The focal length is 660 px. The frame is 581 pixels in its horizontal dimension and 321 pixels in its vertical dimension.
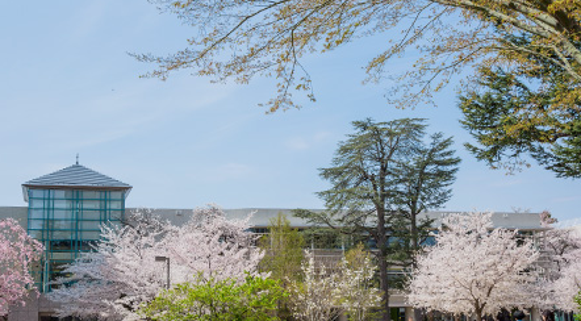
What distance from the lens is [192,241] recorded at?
33.4 metres

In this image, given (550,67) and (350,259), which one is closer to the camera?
(550,67)

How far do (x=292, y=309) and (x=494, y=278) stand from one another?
40.5ft

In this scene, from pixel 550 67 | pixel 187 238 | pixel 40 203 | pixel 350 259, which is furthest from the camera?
pixel 40 203

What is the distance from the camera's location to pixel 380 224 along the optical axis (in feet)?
146

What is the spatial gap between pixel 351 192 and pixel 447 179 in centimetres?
678

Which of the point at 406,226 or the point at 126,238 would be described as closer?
the point at 126,238

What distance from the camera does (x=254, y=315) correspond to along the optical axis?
22.4m

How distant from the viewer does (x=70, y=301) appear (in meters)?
39.6

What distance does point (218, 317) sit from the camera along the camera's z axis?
21.8 m

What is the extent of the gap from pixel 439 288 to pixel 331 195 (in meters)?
10.5

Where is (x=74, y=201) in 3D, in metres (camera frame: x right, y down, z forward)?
(-17.84, 3.42, 54.23)

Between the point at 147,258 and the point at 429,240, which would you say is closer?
the point at 147,258

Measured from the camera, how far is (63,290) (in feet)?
136

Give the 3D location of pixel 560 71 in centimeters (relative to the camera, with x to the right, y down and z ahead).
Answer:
(785, -257, 1958)

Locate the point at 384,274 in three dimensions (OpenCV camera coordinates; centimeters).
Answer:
(616, 746, 4344)

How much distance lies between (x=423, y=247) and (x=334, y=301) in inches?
333

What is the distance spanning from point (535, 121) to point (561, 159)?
12.2m

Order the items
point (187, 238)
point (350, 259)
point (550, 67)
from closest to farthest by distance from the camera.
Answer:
1. point (550, 67)
2. point (187, 238)
3. point (350, 259)

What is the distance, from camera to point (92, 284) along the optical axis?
3784cm

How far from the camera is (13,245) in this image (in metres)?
23.8

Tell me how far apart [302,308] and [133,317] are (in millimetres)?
10977

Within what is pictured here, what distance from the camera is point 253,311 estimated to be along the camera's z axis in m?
22.4
